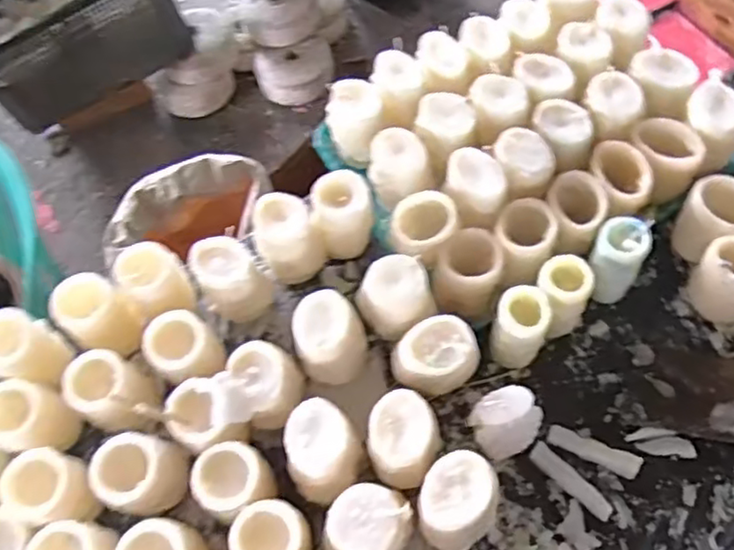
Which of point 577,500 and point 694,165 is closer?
point 577,500

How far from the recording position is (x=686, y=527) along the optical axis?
0.627 meters

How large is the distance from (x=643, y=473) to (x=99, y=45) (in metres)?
1.460

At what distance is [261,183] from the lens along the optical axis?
1063 mm

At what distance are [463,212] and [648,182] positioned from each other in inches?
7.85

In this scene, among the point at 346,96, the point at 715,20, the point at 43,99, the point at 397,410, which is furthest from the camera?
the point at 715,20

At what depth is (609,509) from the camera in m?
0.638

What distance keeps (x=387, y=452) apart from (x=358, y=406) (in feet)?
0.396

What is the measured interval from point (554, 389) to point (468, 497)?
191 mm

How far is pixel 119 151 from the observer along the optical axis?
1.702 meters

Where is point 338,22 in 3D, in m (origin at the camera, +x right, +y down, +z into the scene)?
(-0.079, -0.707, 1.818)

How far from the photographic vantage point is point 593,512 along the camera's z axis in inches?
25.14

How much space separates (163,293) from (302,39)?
4.064ft

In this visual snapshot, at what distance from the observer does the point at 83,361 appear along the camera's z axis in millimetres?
613

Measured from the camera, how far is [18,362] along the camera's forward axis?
2.105 ft

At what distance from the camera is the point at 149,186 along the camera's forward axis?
41.11 inches

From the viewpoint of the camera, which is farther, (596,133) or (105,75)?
(105,75)

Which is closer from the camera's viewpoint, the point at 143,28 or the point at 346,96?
the point at 346,96

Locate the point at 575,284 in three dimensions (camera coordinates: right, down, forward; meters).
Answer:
(0.206, 0.009, 0.646)

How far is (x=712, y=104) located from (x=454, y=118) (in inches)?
11.30

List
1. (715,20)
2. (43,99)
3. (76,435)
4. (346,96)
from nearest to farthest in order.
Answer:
1. (76,435)
2. (346,96)
3. (43,99)
4. (715,20)

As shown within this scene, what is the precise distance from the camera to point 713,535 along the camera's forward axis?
62.2 centimetres

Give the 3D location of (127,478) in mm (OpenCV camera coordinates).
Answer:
(-219, 186, 593)
